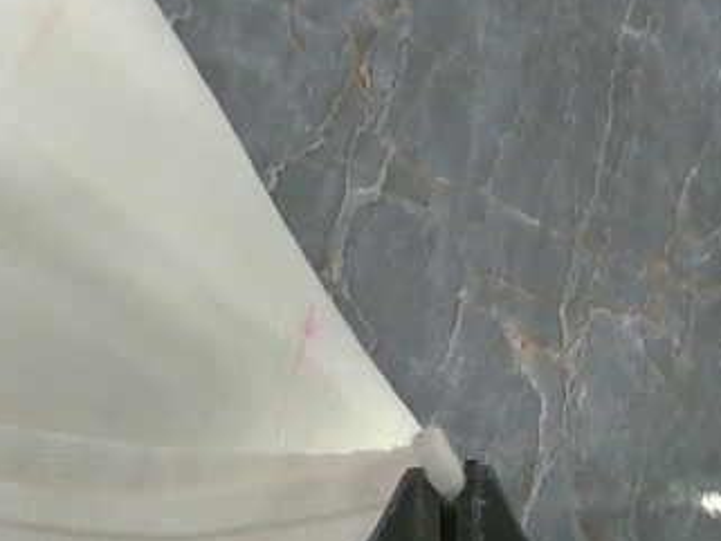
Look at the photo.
**Question:** Of point column 3, row 477 and point column 477, row 147, which sits deeper in the scene? Answer in a sentence.
**Answer:** Point column 477, row 147 is farther.

**Question:** camera to point column 66, row 367 distance pls
Tell me briefly.
**Answer:** Roughly 6.4 in.

**Question:** depth from camera for point column 450, row 362
Tell me briefly.
**Answer:** Estimated at 8.7 in.

**Question:** What's the depth to point column 288, row 477? Tell me briefly.
**Answer:** 7.0 in, roughly.

**Question:** What's the camera's distance to point column 70, row 185? Tell me briefly.
**Answer:** Approximately 6.7 in.

